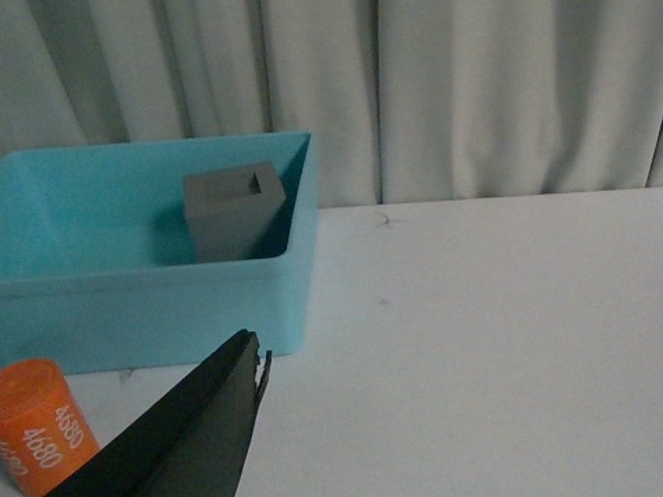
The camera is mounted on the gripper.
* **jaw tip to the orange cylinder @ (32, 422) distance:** 33.2 centimetres
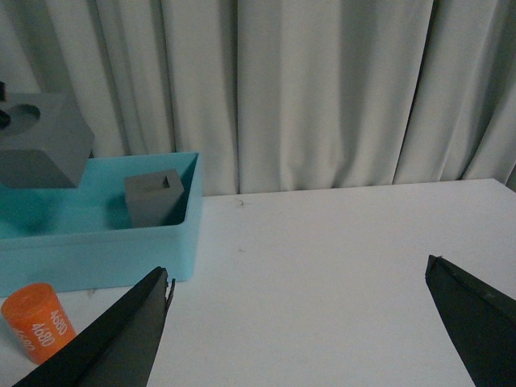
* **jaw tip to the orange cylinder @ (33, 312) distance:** 32.7 centimetres
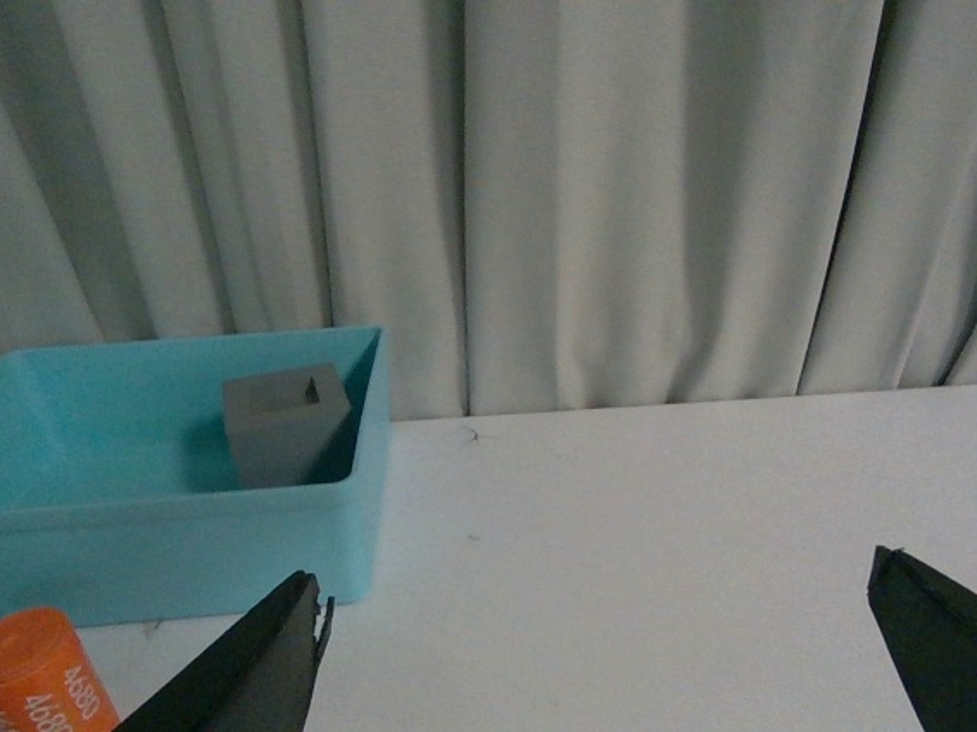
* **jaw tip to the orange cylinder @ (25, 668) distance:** 32.7 centimetres
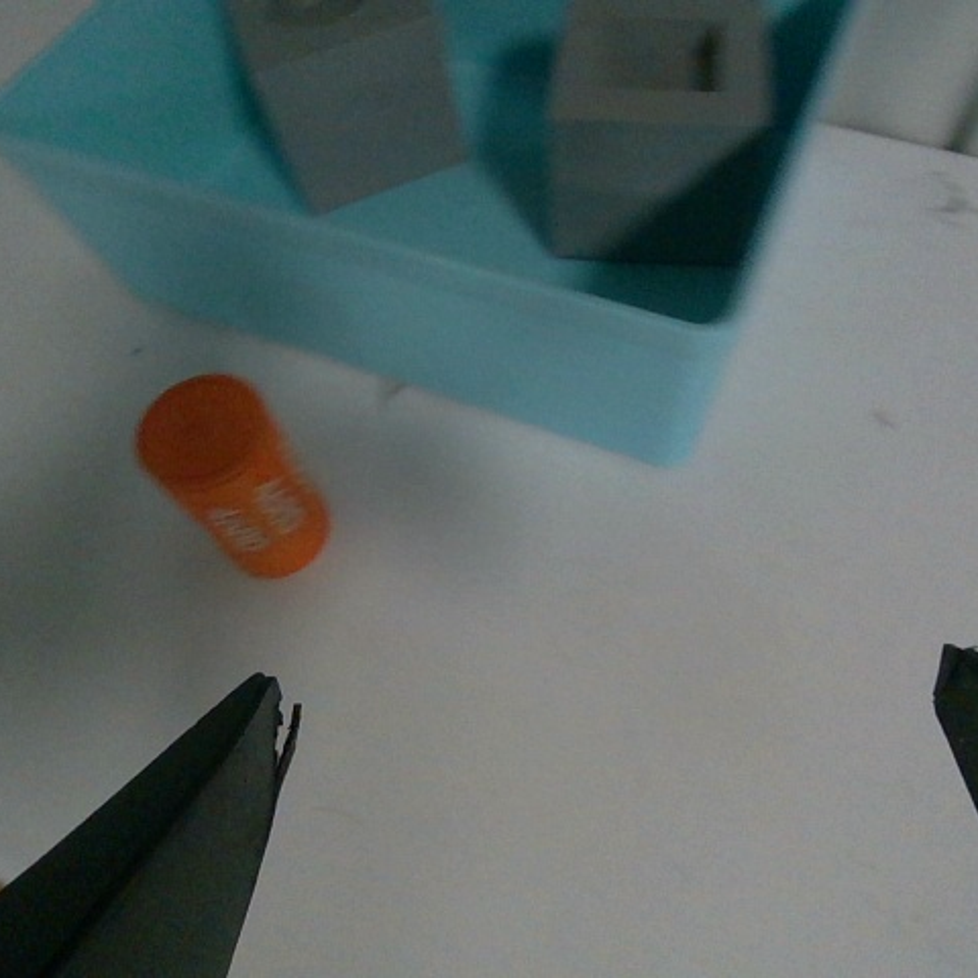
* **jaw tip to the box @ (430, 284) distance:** 21.1 centimetres
